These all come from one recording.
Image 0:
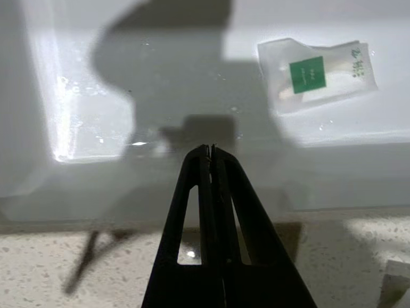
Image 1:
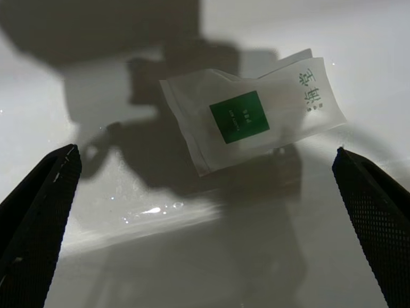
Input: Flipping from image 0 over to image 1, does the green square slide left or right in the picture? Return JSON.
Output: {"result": "left"}
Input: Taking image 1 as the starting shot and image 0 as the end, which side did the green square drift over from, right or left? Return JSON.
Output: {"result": "left"}
